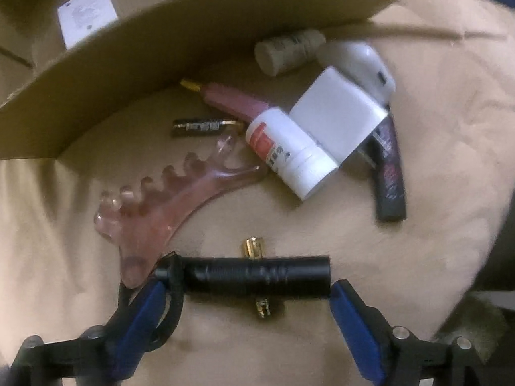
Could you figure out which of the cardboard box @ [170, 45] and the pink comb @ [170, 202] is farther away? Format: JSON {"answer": "pink comb"}
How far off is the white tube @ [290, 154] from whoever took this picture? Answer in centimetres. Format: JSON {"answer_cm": 11.1}
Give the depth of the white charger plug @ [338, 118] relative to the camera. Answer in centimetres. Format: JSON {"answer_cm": 10.9}
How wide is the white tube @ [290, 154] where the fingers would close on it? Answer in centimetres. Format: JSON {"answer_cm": 2.5}
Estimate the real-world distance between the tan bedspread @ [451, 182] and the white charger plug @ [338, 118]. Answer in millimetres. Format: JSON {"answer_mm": 105}
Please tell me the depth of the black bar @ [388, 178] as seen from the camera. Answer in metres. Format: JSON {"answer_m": 0.120}
